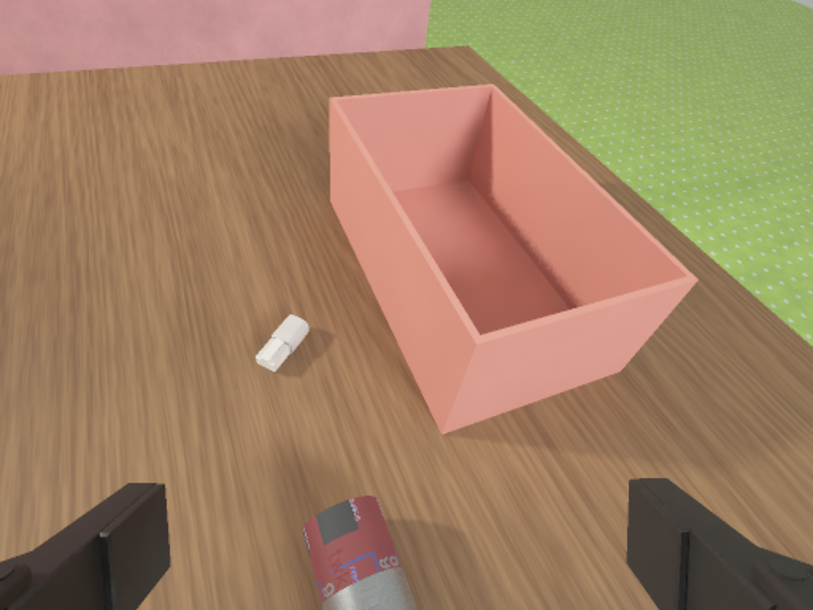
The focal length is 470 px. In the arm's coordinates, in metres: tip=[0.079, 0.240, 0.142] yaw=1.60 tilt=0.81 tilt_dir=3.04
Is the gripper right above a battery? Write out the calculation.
Battery: at (356, 558)
Going straight down, the gripper lands at: (375, 585)
Error right in the picture: about -0.008 m
Error up in the picture: about 0.009 m
Picture right, in the arm's axes = (cos(yaw), sin(yaw)) = (cos(1.60), sin(1.60)) = (-0.029, 1.000)
Picture up, in the arm's axes = (-sin(yaw), cos(yaw)) = (-1.000, -0.029)
Move = error right * picture right + error up * picture up = -0.008 * (-0.029, 1.000) + 0.009 * (-1.000, -0.029) = (-0.009, -0.008) m
Target = tip + move = (0.079, 0.240) + (-0.009, -0.008) = (0.070, 0.232) m
Length of the move = sqrt((-0.009)^2 + (-0.008)^2) = 0.012 m
Lined up (within 0.02 m)? 0.012 < 0.02, so yes
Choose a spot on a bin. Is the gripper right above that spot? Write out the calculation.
Bin: at (491, 250)
Going straight down, the gripper lands at: (375, 585)
Error right in the picture: about 0.077 m
Error up in the picture: about 0.218 m
Picture right, in the arm's axes = (cos(yaw), sin(yaw)) = (cos(1.60), sin(1.60)) = (-0.029, 1.000)
Picture up, in the arm's axes = (-sin(yaw), cos(yaw)) = (-1.000, -0.029)
Move = error right * picture right + error up * picture up = 0.077 * (-0.029, 1.000) + 0.218 * (-1.000, -0.029) = (-0.220, 0.071) m
Target = tip + move = (0.079, 0.240) + (-0.220, 0.071) = (-0.141, 0.311) m
Length of the move = sqrt((-0.220)^2 + 0.071^2) = 0.231 m
Lined up (within 0.02 m)? 0.231 >= 0.02, so no
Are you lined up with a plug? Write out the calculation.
Plug: at (283, 342)
Going straight down, the gripper lands at: (375, 585)
Error right in the picture: about -0.055 m
Error up in the picture: about 0.120 m
Picture right, in the arm's axes = (cos(yaw), sin(yaw)) = (cos(1.60), sin(1.60)) = (-0.029, 1.000)
Picture up, in the arm's axes = (-sin(yaw), cos(yaw)) = (-1.000, -0.029)
Move = error right * picture right + error up * picture up = -0.055 * (-0.029, 1.000) + 0.120 * (-1.000, -0.029) = (-0.118, -0.058) m
Target = tip + move = (0.079, 0.240) + (-0.118, -0.058) = (-0.039, 0.182) m
Length of the move = sqrt((-0.118)^2 + (-0.058)^2) = 0.131 m
Lined up (within 0.02 m)? 0.131 >= 0.02, so no
